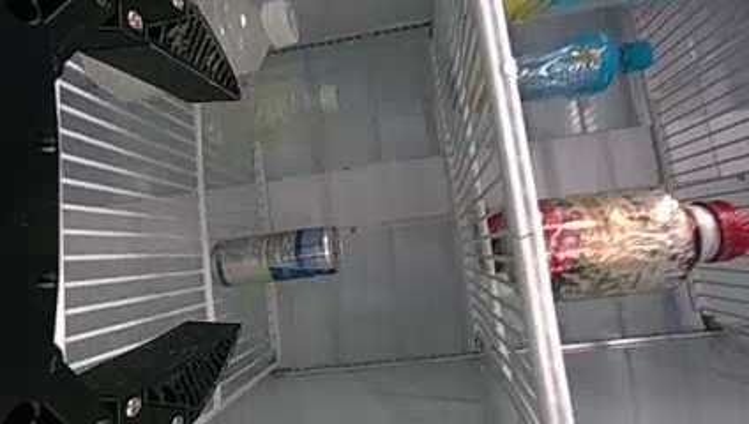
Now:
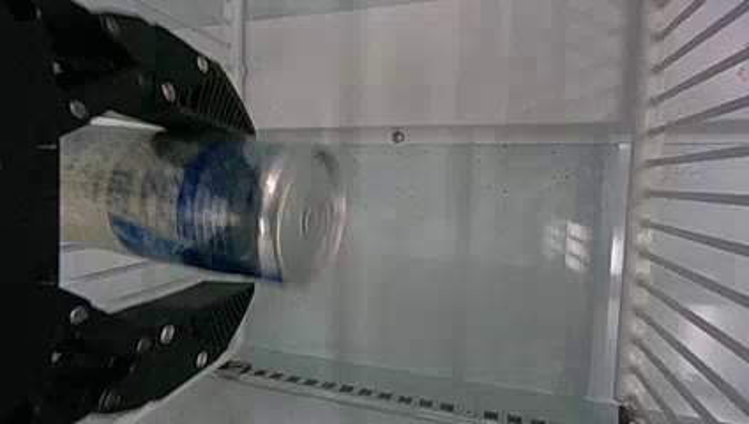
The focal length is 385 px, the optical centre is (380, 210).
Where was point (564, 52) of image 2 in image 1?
[423, 185]
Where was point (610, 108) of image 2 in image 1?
[446, 207]
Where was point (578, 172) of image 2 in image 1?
[440, 236]
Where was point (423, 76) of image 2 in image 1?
[362, 201]
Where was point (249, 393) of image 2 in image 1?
[295, 378]
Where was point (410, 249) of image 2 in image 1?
[369, 287]
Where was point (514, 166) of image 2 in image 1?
[412, 238]
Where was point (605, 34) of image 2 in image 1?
[437, 177]
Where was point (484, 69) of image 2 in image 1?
[390, 196]
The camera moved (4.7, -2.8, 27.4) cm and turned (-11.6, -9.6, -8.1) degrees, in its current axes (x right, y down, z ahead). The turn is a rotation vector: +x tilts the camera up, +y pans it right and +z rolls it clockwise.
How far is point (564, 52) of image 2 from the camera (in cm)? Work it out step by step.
Match in image 1: (423, 185)
Lens distortion: small
Corrected for the turn = (423, 185) rotated by (11.6, 9.6, 8.1) degrees = (502, 114)
Shift in x = 502 - 564 = -62 px
Pixels from centre = 502 - 380 = 122 px
Depth = (focal length * move right - pixels from centre * move ahead) / shift = (385 * 4.7 - 122 * 27.4) / (-62) = (1809.5 - 3342.8) / (-62) = -1533.3 / (-62) = 24.7 cm
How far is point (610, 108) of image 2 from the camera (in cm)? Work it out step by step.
Match in image 1: (446, 207)
Lens distortion: small
Corrected for the turn = (446, 207) rotated by (11.6, 9.6, 8.1) degrees = (523, 141)
Shift in x = 523 - 610 = -87 px
Pixels from centre = 523 - 380 = 143 px
Depth = (focal length * move right - pixels from centre * move ahead) / shift = (385 * 4.7 - 143 * 27.4) / (-87) = (1809.5 - 3918.2) / (-87) = -2108.7 / (-87) = 24.2 cm
